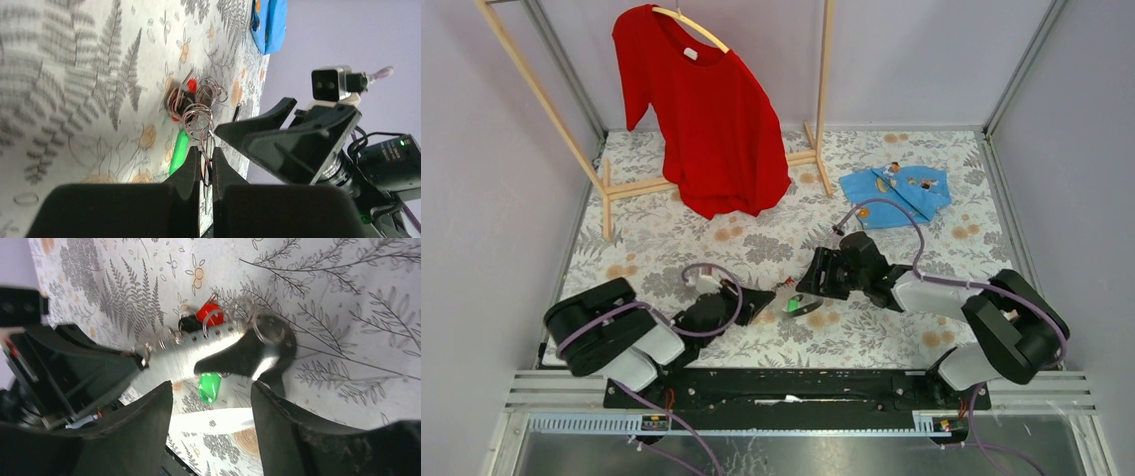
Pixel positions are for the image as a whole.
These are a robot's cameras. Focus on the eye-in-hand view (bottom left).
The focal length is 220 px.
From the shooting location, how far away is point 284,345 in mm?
138

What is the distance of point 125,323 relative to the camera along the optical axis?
28.1 cm

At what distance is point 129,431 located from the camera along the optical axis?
7.2 cm

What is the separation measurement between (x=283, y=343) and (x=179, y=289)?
11.1cm

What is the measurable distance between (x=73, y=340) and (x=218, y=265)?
0.17 meters

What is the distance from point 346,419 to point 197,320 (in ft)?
0.42

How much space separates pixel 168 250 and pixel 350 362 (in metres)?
0.17

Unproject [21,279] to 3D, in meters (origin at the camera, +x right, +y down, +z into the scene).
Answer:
(-0.459, -0.192, 0.512)

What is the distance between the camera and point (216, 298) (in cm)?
17.1

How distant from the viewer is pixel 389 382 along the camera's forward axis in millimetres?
111

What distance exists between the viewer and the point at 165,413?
0.12 m

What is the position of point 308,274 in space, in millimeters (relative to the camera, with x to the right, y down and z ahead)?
(55, -49, 123)

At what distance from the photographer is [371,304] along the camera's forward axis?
107mm

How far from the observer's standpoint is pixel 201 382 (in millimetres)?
206

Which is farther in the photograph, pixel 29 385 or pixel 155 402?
pixel 29 385

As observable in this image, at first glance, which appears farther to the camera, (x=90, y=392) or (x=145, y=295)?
(x=145, y=295)

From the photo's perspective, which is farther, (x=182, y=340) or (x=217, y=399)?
(x=217, y=399)
